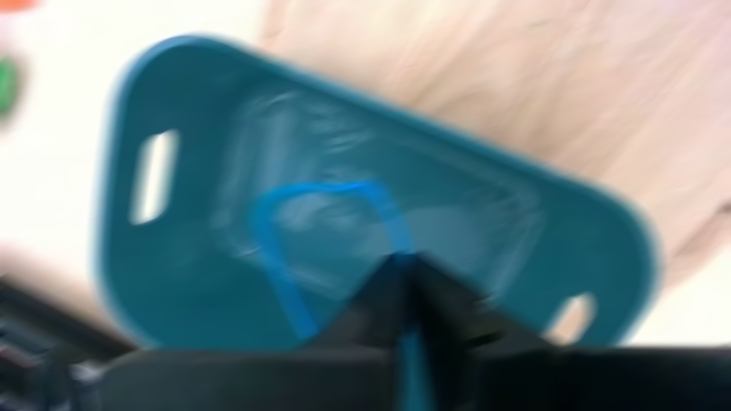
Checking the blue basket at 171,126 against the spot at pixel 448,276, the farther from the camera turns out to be the blue basket at 171,126.
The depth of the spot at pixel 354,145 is 15 centimeters.
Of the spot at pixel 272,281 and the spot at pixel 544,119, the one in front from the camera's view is the spot at pixel 544,119.
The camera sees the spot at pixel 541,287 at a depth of 14 centimeters.
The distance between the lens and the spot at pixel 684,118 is 14 centimeters.
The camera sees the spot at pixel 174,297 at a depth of 14 centimeters.
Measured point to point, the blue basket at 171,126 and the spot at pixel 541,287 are 14 centimeters apart.
